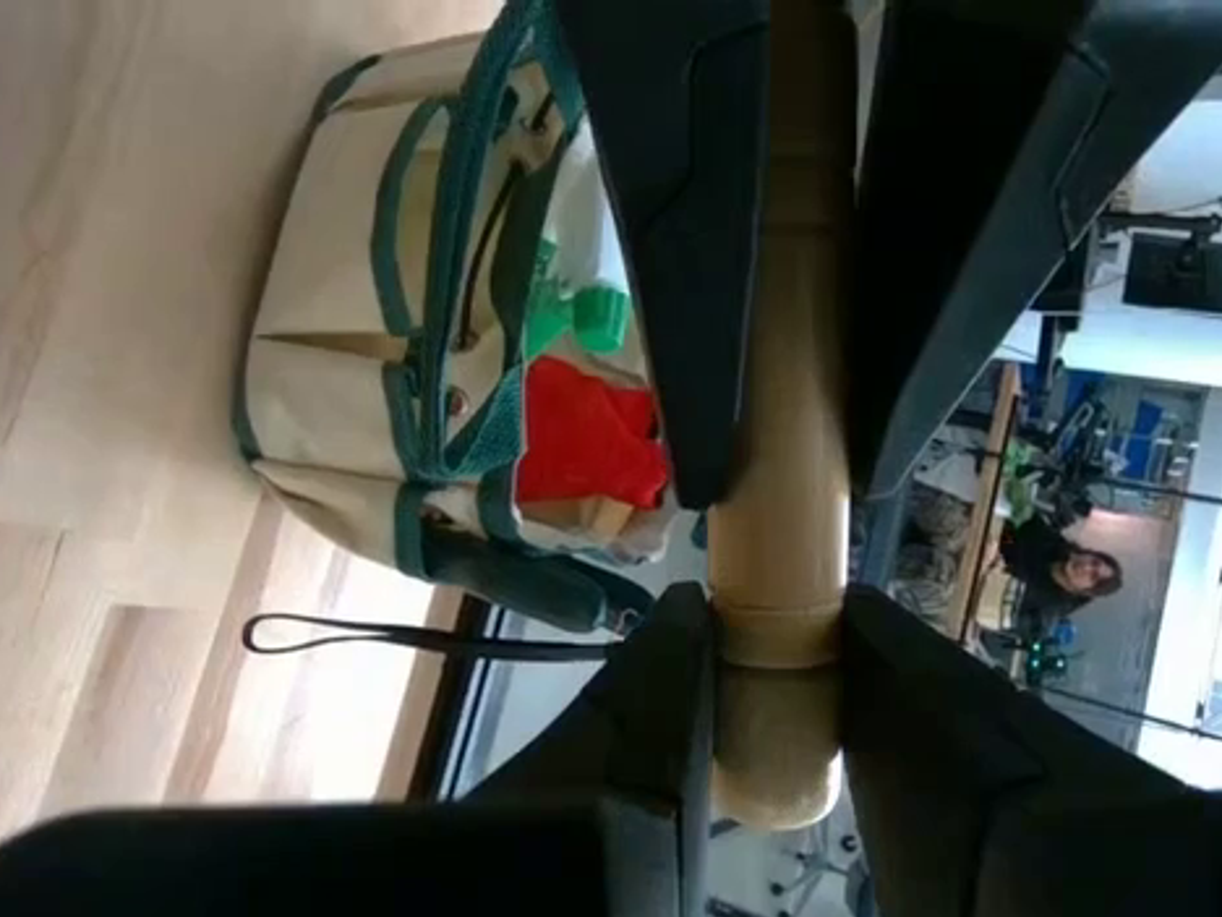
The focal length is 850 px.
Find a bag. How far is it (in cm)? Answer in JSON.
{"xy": [382, 377], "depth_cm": 27.1}
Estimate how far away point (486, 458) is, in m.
0.261
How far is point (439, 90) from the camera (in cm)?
27.9
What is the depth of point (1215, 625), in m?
3.788
